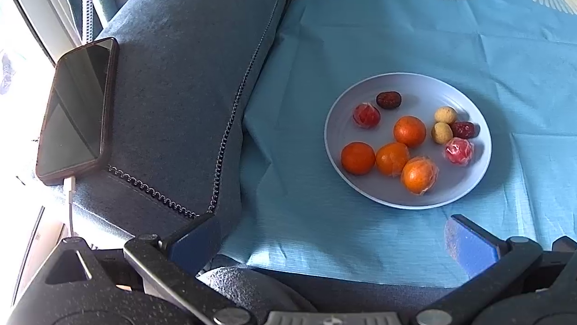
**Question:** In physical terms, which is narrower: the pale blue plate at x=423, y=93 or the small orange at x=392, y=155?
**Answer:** The small orange

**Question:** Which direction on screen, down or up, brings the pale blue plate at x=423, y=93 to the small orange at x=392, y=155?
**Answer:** Down

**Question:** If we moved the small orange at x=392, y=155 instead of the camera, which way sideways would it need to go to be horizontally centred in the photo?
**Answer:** Left

